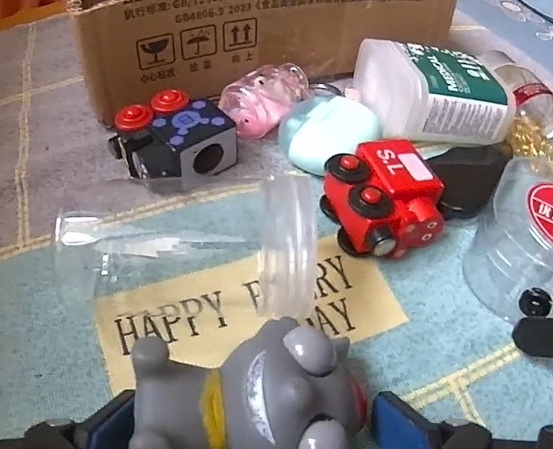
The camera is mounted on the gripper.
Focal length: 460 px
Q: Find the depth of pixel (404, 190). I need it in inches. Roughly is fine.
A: 8 in
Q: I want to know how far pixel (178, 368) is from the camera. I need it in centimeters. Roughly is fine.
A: 13 cm
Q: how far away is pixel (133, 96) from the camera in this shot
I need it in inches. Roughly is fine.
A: 10 in
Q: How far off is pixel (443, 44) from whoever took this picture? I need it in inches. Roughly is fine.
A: 12 in
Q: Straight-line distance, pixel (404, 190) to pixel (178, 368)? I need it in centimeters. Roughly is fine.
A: 12 cm
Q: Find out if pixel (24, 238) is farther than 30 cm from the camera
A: Nope
